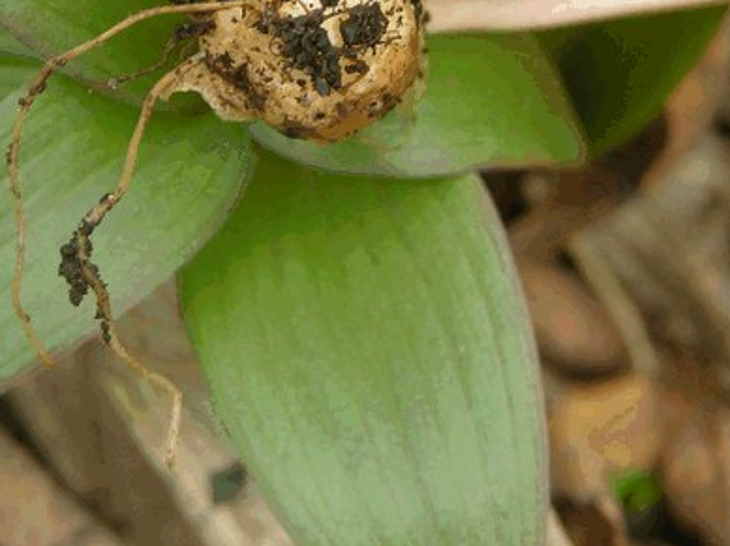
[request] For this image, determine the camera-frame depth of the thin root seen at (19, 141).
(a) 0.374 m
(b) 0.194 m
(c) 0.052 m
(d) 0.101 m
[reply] b
